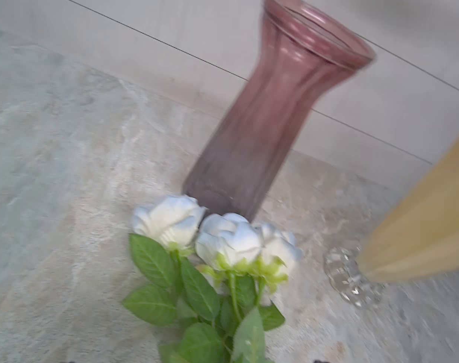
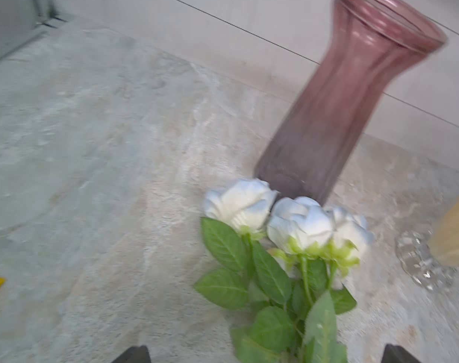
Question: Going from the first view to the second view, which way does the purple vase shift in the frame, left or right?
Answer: right

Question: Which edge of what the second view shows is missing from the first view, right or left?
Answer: left

